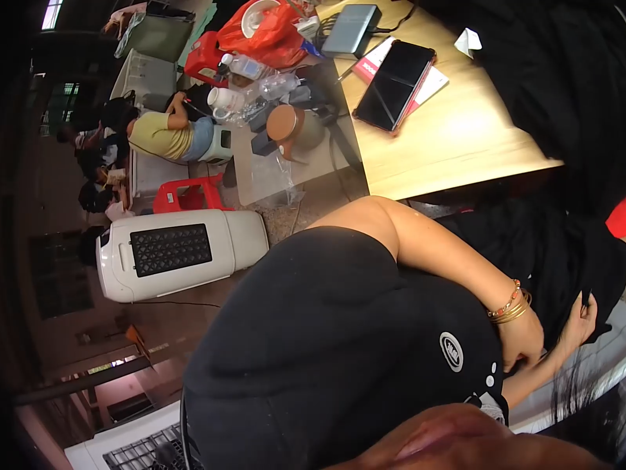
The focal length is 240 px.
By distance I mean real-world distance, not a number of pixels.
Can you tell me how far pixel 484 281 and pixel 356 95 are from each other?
0.338 meters

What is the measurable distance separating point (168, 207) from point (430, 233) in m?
1.520

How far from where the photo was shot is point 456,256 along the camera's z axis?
0.758 ft

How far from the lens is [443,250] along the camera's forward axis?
0.783 feet

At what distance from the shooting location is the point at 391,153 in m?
0.337

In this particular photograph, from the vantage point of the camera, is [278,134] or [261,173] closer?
[278,134]

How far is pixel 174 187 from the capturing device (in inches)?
54.40

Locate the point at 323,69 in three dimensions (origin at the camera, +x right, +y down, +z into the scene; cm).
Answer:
(2.2, -42.6, 51.1)

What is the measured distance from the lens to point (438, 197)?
90.0 cm

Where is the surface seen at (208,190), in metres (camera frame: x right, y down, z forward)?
(-0.739, -0.314, 1.573)

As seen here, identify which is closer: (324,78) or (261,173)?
(324,78)

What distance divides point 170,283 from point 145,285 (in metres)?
0.121

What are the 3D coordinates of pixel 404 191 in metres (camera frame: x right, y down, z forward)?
(0.133, -0.064, 0.329)

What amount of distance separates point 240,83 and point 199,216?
25.22 inches

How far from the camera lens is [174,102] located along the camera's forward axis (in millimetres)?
1162

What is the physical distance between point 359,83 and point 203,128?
1318 mm

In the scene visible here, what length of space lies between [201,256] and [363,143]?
0.922 metres

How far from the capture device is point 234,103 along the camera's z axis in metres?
0.744

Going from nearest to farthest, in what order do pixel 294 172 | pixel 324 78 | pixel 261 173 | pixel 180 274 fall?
1. pixel 324 78
2. pixel 294 172
3. pixel 261 173
4. pixel 180 274

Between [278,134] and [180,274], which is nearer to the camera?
[278,134]

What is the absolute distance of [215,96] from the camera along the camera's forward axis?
2.266 feet

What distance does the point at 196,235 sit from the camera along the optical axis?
102.8 centimetres

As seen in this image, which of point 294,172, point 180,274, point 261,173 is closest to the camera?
point 294,172
